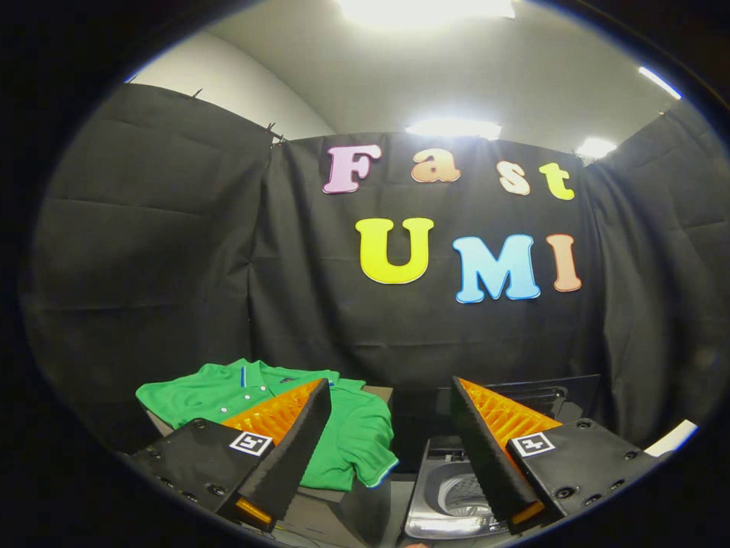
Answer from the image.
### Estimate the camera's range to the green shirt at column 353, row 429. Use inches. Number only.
10.7

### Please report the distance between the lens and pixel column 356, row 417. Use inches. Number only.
12.0

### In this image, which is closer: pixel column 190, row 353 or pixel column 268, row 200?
pixel column 190, row 353

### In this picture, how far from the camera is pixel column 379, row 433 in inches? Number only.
10.8

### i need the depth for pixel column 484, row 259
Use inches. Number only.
37.5

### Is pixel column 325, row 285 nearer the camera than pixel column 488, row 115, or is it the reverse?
pixel column 325, row 285

